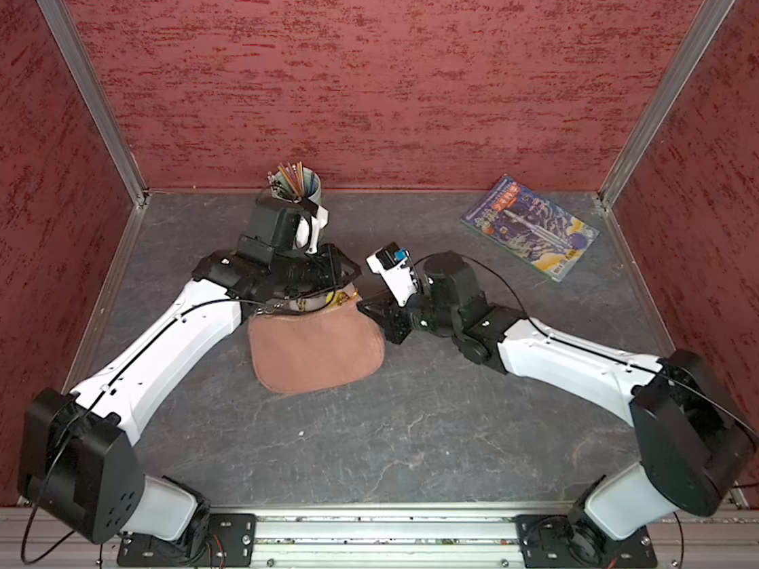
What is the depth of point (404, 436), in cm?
85.8
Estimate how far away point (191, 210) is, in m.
1.202
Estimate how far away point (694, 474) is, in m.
0.441
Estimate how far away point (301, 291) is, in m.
0.697
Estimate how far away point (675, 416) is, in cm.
44.8
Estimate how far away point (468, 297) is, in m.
0.670
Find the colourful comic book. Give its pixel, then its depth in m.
(508, 213), 1.186 m
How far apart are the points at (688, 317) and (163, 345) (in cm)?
99.0
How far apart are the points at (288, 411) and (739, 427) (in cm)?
65.5
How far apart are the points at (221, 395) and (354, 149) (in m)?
0.621
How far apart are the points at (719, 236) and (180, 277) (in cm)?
106.8
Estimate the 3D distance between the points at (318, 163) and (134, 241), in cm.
47.2
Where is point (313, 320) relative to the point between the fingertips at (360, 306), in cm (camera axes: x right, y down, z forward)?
-8.3, 3.0, 3.2
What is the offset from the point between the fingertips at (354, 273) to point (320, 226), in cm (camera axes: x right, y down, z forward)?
-5.2, -7.5, -4.6
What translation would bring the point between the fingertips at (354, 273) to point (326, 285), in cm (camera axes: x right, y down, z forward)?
-4.0, 0.9, -9.8
